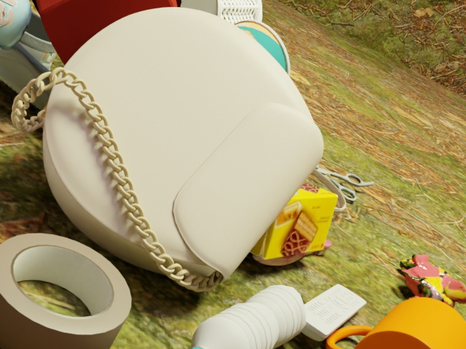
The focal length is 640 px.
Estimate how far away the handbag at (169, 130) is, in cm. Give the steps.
Opposite edges: (35, 79), (252, 248)
Actual size ≈ 22.6 cm
Apparent size = √((252 - 35)² + (248 - 79)²) = 275 px
Depth = focal length × actual size / apparent size = 640 × 22.6 / 275 = 52.6 cm
